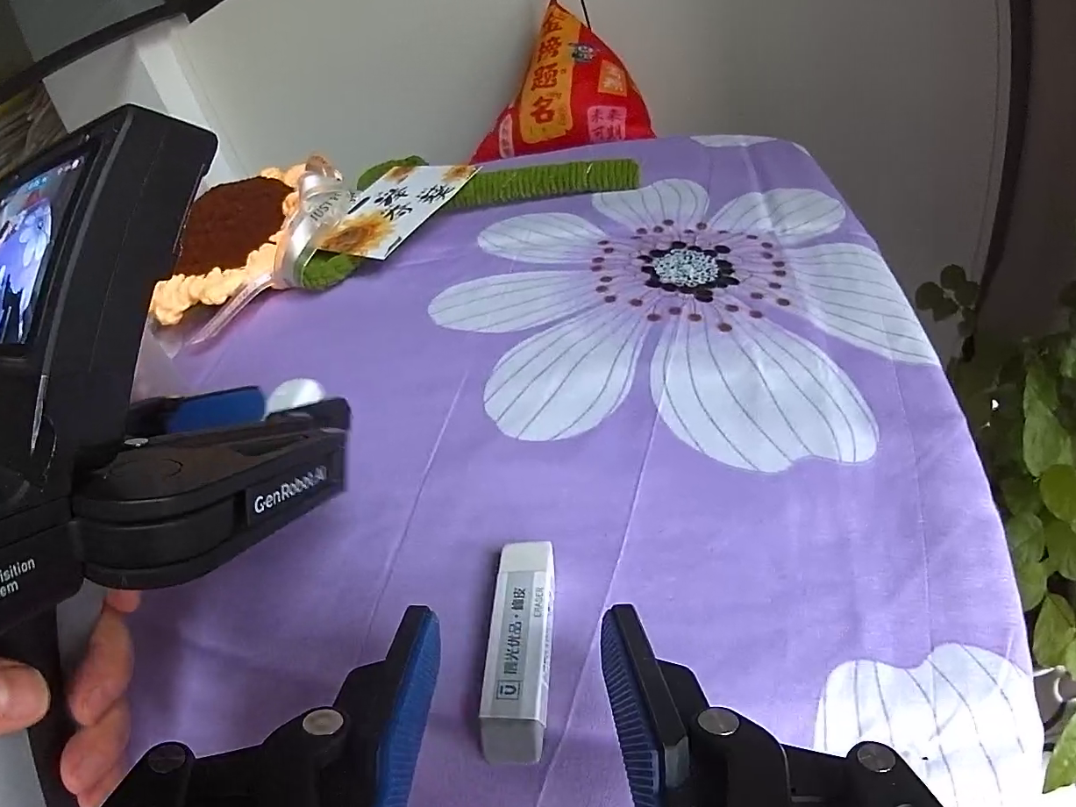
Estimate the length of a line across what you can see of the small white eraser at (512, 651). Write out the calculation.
Physical size ≈ 1.7 cm
Edge pixels: (488, 650), (550, 654)
Size in pixels = √((550 − 488)² + (654 − 650)²) = 62 px
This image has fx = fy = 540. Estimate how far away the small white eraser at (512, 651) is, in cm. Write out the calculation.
Distance = focal length × physical size ÷ size in pixels = 540 × 1.7 ÷ 62 = 14.8 cm
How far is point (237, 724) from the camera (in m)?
0.153
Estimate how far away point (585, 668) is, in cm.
14.1
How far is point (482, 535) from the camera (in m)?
0.178
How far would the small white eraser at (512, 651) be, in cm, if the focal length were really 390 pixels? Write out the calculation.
Distance = focal length × physical size ÷ size in pixels = 390 × 1.7 ÷ 62 = 10.7 cm
